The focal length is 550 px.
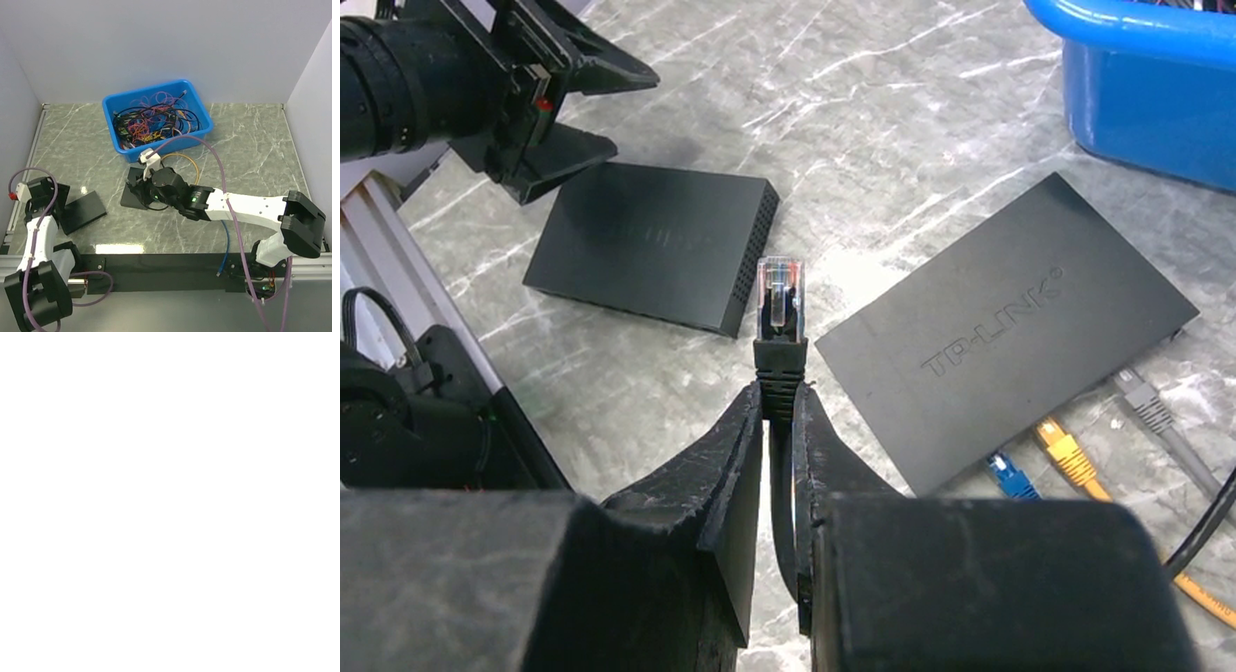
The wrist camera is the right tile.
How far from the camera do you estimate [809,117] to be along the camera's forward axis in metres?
0.375

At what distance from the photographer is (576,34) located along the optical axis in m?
0.312

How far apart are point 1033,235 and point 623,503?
0.265 meters

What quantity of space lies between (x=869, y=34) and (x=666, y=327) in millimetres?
246

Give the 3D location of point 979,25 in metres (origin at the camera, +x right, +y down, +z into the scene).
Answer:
(0.118, -0.201, 0.355)

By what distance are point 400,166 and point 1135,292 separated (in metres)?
0.598

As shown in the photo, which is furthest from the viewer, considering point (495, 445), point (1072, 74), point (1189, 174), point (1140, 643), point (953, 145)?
point (495, 445)

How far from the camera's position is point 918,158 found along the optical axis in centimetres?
34.3

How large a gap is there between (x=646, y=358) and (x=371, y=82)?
0.197 meters

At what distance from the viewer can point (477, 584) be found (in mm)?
31

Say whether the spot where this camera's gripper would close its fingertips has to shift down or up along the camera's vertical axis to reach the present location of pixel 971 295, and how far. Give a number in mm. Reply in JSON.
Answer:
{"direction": "up", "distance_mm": 38}

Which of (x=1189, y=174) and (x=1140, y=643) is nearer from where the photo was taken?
(x=1140, y=643)

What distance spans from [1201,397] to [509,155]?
380 millimetres

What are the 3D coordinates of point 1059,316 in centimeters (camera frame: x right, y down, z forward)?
(12.9, -0.8, 26.9)

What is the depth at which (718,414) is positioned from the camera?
1.106 ft

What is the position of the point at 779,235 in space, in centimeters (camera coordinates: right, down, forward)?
(-1.2, -6.4, 35.7)

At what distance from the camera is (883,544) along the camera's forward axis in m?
0.032

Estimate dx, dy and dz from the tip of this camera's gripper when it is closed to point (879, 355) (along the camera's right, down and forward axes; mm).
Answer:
(48, -6, 141)

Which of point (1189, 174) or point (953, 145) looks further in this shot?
point (953, 145)

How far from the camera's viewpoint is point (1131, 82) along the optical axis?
235mm

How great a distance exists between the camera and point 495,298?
16.39 inches

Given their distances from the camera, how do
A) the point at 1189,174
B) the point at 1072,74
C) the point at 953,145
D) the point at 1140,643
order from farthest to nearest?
the point at 953,145 > the point at 1189,174 > the point at 1072,74 > the point at 1140,643

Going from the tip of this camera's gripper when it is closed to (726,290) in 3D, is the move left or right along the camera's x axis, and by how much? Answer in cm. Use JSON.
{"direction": "left", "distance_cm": 3.8}

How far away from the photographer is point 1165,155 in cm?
27.7

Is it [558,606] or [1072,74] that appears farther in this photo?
[1072,74]

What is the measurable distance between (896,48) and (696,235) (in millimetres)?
186

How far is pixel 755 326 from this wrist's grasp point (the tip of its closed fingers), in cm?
19.9
